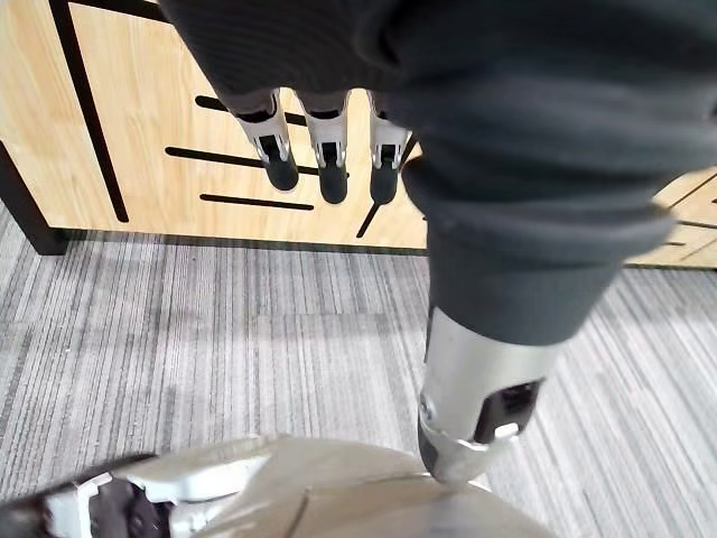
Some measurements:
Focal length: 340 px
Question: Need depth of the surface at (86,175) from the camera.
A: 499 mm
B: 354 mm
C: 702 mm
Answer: A: 499 mm

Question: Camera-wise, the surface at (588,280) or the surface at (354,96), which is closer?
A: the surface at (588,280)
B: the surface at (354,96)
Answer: A: the surface at (588,280)

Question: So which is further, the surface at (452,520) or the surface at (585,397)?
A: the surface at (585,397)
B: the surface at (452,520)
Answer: A: the surface at (585,397)

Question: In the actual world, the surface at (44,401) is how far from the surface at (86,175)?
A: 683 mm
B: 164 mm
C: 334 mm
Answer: C: 334 mm

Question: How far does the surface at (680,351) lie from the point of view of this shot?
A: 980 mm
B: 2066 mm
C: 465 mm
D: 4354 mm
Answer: A: 980 mm

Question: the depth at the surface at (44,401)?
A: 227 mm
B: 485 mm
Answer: B: 485 mm

